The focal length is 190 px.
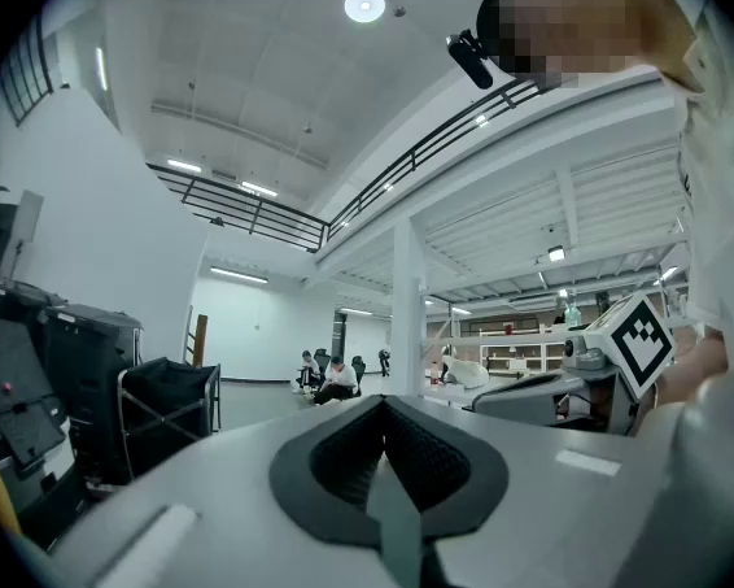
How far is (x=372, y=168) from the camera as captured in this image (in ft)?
12.83

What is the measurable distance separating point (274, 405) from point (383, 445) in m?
3.46

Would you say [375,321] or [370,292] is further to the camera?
[375,321]

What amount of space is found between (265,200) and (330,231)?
1.50 metres

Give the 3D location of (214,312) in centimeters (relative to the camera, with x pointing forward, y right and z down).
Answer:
(367.8, -328.5, 36.2)

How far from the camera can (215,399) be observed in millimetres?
1370

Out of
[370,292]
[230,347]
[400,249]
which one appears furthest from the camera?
[370,292]

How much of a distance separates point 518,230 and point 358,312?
4.30 meters

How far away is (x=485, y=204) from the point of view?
1.88 m

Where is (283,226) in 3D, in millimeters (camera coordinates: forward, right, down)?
(3857, -1748, -1405)

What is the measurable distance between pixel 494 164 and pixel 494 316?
4.54 metres

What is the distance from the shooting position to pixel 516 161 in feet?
3.47

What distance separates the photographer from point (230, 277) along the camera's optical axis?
13.084 feet

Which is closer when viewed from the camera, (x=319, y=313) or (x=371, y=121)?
(x=371, y=121)

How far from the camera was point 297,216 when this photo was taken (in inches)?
161.48

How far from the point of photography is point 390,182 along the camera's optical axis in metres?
2.87

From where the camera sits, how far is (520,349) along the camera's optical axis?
4.71 m

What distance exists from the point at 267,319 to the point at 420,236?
3883 mm

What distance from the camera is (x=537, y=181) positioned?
4.552ft

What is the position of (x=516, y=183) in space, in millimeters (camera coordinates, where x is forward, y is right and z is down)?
(1250, 1227, -943)

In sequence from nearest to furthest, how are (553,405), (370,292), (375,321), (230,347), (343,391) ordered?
(553,405), (343,391), (230,347), (370,292), (375,321)

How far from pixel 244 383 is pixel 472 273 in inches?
208.88

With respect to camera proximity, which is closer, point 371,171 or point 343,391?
point 343,391
